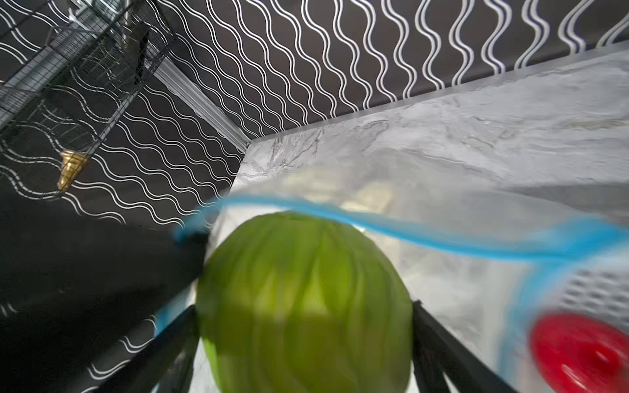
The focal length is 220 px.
From the end effector fingertips to the green cabbage it is 0.028 meters.
